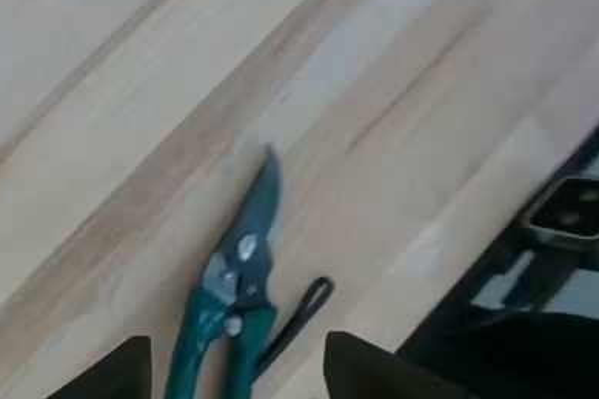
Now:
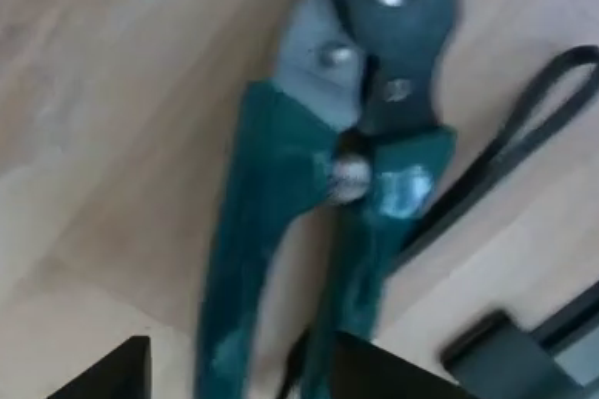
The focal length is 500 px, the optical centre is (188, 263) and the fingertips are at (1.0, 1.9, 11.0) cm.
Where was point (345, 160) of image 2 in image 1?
[232, 317]
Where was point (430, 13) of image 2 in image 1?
[260, 261]
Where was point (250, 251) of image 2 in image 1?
[189, 358]
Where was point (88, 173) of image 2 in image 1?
[116, 320]
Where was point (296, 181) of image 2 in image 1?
[211, 324]
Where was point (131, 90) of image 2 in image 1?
[140, 286]
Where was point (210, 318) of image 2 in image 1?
[169, 392]
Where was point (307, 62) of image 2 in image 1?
[214, 278]
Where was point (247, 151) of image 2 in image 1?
[190, 313]
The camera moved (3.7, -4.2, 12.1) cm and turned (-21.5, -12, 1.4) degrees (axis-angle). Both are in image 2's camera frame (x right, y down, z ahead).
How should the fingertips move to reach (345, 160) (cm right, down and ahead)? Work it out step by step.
Same point in image 1: (232, 317)
Lens distortion: small
Without the rotation = (232, 317) rotated by (21.5, 12, -1.4) degrees = (345, 121)
Shift in y = 121 - 160 = -39 px
Pixels from centre = 121 - 263 = -142 px
Depth = (focal length * move down - pixels from centre * move ahead) / shift = (500 * (-4.2) - (-142) * 12.1) / (-39) = (-2100 - (-1718.2)) / (-39) = -381.8 / (-39) = 9.8 cm
Right of the camera = (x - centre x) * depth / focal length = (345 - 188) * 9.8 / 500 = 3.1 cm
Down from the camera = (y - centre y) * depth / focal length = (160 - 263) * 9.8 / 500 = -2.0 cm
From the fingertips = (right, down, depth) - fingertips = (3.1, -2.0, 9.8) - (1.0, 1.9, 11.0) = (2.1, -3.9, -1.2) cm
Would closing now pinch that exact spot? no
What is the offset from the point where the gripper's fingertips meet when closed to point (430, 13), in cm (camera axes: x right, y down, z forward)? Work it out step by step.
Same point in image 1: (260, 261)
Lens distortion: small
Without the rotation = (260, 261) rotated by (21.5, 12, -1.4) degrees = (381, 53)
Shift in x = 381 - 430 = -49 px
Pixels from centre = 381 - 188 = 193 px
Depth = (focal length * move right - pixels from centre * move ahead) / shift = (500 * 3.7 - 193 * 12.1) / (-49) = (1850 - 2335.3) / (-49) = -485.3 / (-49) = 9.9 cm
Right of the camera = (x - centre x) * depth / focal length = (430 - 188) * 9.9 / 500 = 4.8 cm
Down from the camera = (y - centre y) * depth / focal length = (13 - 263) * 9.9 / 500 = -5.0 cm
From the fingertips = (right, down, depth) - fingertips = (4.8, -5.0, 9.9) - (1.0, 1.9, 11.0) = (3.8, -6.9, -1.1) cm
Would closing now pinch that exact spot? no
